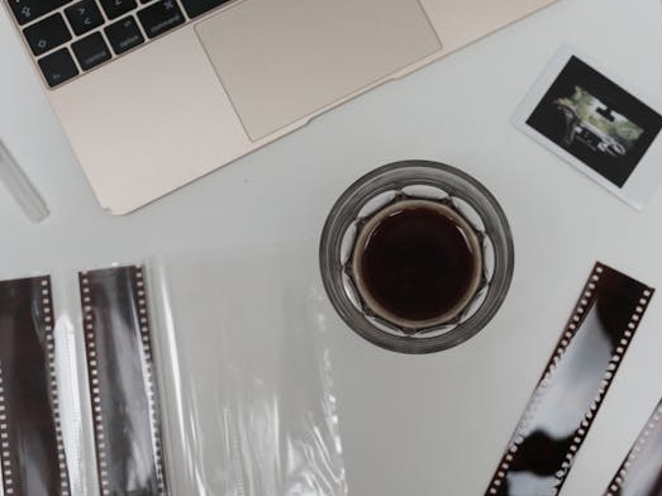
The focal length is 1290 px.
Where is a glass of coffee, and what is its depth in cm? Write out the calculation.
Location: (417, 257)
Endpoints: (320, 249), (513, 262)
Apparent size = √((513 − 320)² + (262 − 249)²) = 193 px
True size ≈ 10.1 cm
Depth = focal length × true size ÷ apparent size = 1290 × 10.1 ÷ 193 = 67.5 cm
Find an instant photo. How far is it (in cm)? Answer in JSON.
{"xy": [600, 128], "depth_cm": 69.0}
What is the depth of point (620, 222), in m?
0.689
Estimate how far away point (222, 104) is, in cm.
66.7
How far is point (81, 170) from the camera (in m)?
0.682
